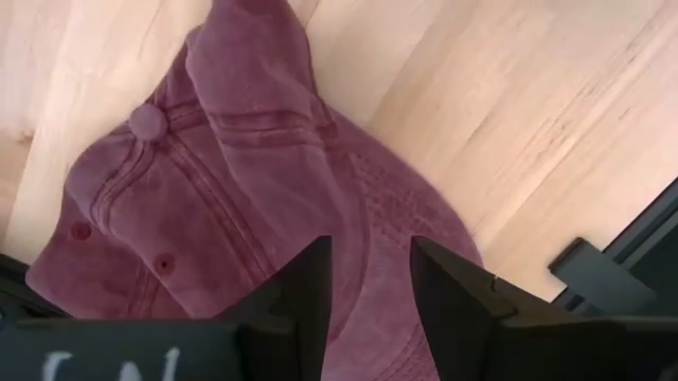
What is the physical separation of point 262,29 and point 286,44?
0.011 metres

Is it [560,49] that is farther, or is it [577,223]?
[577,223]

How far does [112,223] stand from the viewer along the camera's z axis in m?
0.149

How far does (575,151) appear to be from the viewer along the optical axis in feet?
0.557

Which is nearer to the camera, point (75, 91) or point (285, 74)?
point (285, 74)

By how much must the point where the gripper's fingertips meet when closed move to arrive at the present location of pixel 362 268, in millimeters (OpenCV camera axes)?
(0, 16, 53)

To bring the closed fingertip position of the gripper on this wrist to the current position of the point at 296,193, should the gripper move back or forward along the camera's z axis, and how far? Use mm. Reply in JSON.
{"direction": "forward", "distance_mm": 41}

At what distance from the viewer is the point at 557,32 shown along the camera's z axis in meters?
0.149

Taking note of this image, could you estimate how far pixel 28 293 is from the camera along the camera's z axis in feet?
0.610

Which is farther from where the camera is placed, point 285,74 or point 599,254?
point 599,254

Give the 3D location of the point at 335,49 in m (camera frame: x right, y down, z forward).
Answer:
(-0.003, -0.065, 0.152)

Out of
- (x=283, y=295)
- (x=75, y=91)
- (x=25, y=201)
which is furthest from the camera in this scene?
(x=25, y=201)

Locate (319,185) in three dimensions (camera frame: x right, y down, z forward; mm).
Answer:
(-10, -4, 151)

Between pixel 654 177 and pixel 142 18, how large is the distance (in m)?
0.258

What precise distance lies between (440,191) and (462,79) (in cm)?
5.5

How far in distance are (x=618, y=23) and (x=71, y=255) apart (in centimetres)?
26.8

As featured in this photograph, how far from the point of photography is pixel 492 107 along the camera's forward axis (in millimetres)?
162

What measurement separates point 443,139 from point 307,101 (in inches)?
2.71

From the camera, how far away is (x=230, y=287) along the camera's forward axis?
15.4cm

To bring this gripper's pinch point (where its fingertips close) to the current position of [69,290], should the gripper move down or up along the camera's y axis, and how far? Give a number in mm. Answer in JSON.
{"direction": "down", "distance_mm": 25}

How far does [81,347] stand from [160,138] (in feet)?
0.438

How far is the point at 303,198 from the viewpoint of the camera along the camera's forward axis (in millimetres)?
151

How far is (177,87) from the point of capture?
151 mm

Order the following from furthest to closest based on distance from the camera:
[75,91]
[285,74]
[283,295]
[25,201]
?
[25,201]
[75,91]
[285,74]
[283,295]

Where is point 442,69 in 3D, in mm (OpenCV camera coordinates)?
(46, -57, 155)

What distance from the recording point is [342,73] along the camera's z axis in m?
0.156

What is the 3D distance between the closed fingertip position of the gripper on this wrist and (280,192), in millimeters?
58
